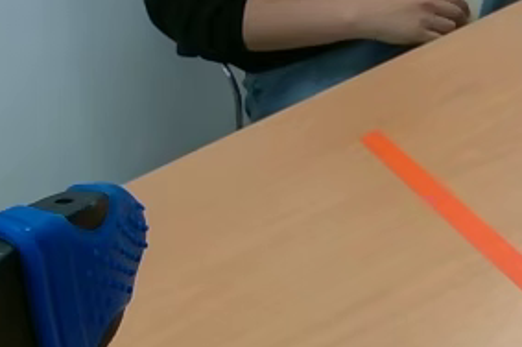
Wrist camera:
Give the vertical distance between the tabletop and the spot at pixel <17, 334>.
It's 28.9 centimetres up.

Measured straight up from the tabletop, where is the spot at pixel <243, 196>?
Its height is 0.0 centimetres.

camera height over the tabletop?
It's 35.3 centimetres up.

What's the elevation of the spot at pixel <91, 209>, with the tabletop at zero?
Its height is 29.0 centimetres.

